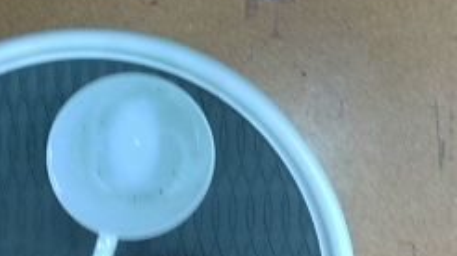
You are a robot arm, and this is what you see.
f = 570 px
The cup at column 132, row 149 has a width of 7.1 cm.
